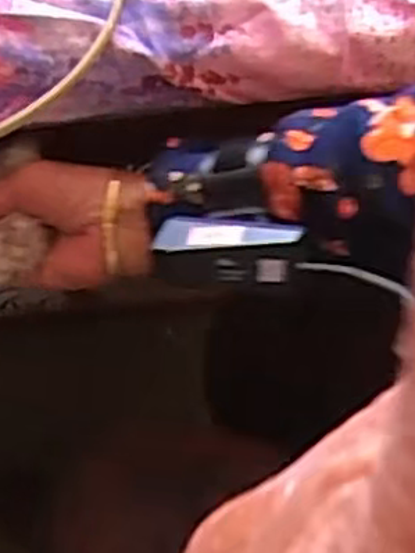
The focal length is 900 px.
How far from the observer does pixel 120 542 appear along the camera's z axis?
0.49 m

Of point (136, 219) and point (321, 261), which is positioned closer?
point (321, 261)

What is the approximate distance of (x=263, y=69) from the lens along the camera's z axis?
0.47 metres

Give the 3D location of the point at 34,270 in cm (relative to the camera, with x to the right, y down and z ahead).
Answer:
(-10.0, -0.3, 51.3)

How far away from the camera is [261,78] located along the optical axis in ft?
1.56

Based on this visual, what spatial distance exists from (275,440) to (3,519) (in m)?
0.59

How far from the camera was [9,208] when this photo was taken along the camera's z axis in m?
0.51

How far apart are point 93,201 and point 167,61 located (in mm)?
83

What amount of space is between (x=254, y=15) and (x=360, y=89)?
0.07 m

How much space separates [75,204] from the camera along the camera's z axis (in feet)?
1.59

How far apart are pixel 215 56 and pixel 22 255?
0.15 metres

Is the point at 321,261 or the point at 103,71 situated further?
the point at 103,71

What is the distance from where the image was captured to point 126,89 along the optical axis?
0.48 metres

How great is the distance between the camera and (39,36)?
18.32 inches

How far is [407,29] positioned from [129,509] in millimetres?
293

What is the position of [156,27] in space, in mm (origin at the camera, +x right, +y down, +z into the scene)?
(-27, -130, 470)

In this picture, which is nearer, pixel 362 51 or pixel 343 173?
pixel 343 173

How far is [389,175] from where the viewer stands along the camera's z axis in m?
0.41

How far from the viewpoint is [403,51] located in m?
0.48

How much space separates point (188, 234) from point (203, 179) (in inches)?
1.52

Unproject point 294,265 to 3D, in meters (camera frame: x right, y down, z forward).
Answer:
(0.039, -0.005, 0.417)
